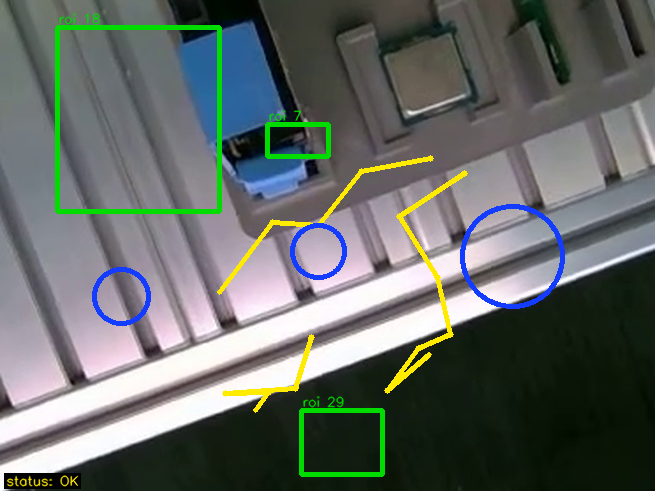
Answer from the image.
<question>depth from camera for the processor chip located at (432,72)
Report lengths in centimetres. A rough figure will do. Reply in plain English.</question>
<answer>About 31 centimetres from the camera.</answer>
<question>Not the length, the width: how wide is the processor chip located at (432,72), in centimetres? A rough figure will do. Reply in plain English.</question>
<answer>Around 3 centimetres, I'd say.</answer>
